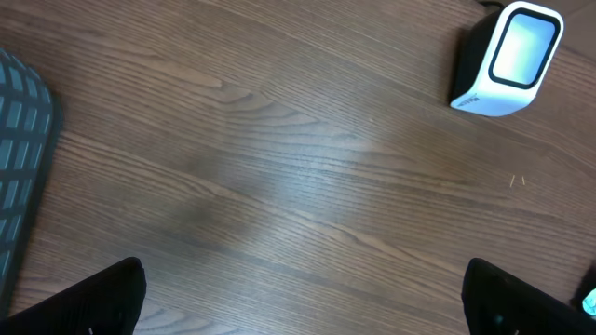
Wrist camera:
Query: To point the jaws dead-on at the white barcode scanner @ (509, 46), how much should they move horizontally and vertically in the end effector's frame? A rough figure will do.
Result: right: 10 in, up: 2 in
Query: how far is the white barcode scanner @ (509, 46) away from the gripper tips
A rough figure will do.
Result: 16 in
